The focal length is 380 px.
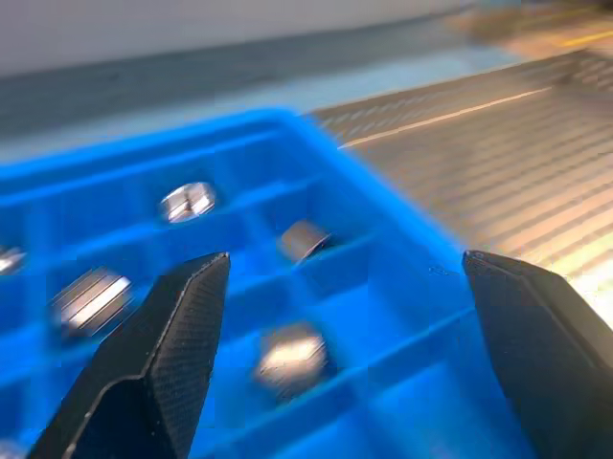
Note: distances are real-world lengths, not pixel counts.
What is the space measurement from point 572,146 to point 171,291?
0.412 meters

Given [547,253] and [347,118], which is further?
[347,118]

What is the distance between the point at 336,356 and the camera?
0.148m

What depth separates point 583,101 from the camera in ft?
1.448

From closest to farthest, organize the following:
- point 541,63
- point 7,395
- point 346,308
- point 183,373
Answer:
point 183,373
point 7,395
point 346,308
point 541,63

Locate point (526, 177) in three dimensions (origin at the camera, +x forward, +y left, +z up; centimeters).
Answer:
(31.8, -18.7, 4.7)

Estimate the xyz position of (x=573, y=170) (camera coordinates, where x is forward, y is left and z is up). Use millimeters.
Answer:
(326, -234, 55)

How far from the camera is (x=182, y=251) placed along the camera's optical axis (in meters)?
0.204

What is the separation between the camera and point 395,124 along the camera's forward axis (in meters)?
0.386

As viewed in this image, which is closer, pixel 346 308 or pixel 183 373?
pixel 183 373

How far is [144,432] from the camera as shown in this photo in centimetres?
6.1

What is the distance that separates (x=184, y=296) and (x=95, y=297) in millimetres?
118

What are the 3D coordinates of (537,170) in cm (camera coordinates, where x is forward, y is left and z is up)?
(32.7, -20.3, 5.5)

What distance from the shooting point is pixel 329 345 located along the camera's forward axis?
0.151 meters

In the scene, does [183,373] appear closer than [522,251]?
Yes

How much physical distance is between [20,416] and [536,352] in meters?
0.170

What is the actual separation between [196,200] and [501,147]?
292 millimetres

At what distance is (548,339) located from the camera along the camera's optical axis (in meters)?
0.068

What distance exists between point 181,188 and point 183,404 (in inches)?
7.19

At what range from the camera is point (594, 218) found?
27.9 cm

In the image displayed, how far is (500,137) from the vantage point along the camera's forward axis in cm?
37.4

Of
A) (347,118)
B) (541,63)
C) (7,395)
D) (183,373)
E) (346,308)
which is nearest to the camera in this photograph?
(183,373)
